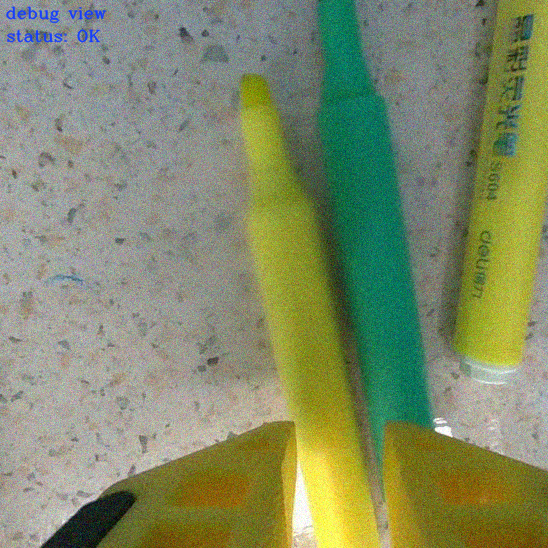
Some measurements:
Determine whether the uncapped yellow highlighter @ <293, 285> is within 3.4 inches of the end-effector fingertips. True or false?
True
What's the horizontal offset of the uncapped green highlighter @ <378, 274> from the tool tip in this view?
About 0.3 inches to the right, I think.
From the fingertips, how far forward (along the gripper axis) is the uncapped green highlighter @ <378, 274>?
0.6 inches ahead.
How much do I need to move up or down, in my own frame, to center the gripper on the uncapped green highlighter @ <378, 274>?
Go 1.3 inches up.
